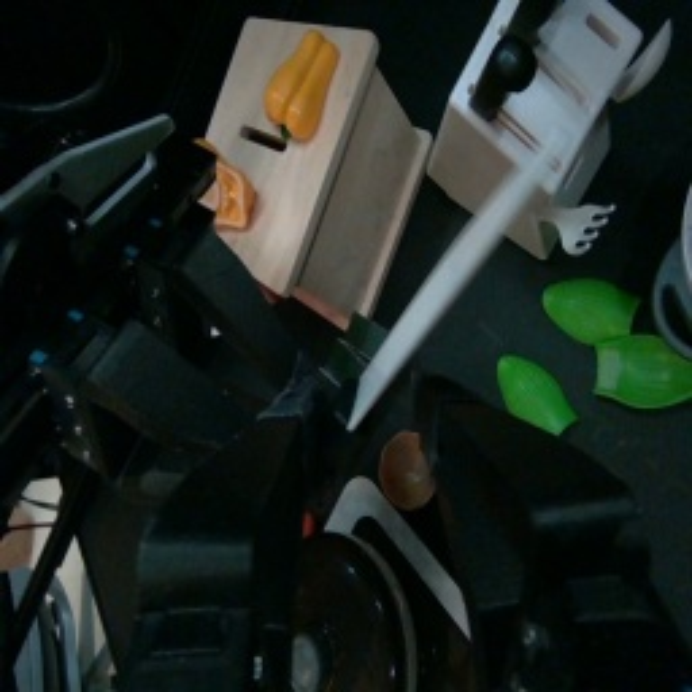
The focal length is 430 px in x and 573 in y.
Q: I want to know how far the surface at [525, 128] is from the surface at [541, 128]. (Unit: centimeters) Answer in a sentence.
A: The distance separating the surface at [525, 128] and the surface at [541, 128] is roughly 0.7 centimetres.
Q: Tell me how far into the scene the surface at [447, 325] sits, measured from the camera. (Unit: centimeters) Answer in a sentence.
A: The camera is separated from the surface at [447, 325] by 32.5 centimetres.
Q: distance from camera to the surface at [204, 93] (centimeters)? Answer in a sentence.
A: The z-distance from the camera to the surface at [204, 93] is 54.1 centimetres.
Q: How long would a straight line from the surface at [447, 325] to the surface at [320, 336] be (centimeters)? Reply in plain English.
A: Straight-line distance, the surface at [447, 325] to the surface at [320, 336]: 12.1 centimetres.
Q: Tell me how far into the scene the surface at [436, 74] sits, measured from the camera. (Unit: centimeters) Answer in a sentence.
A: The surface at [436, 74] has a depth from the camera of 36.4 centimetres.
